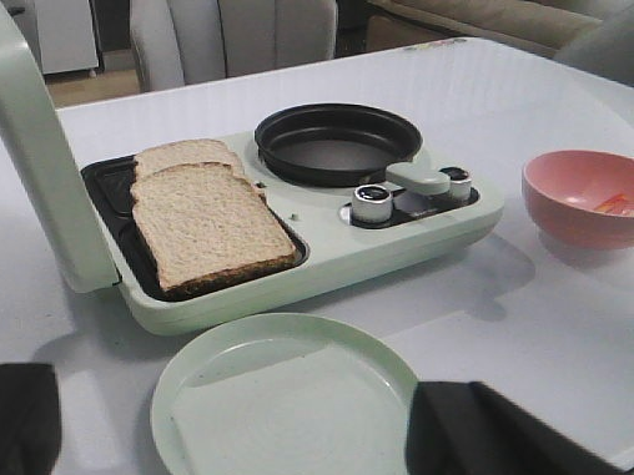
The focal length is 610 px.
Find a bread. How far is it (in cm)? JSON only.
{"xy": [211, 233], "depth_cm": 47.4}
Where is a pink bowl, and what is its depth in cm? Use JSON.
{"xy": [577, 190], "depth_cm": 62.0}
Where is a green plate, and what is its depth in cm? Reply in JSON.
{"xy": [280, 410], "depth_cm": 42.2}
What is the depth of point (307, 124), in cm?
67.8
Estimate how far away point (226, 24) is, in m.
1.43
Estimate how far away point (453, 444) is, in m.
0.09
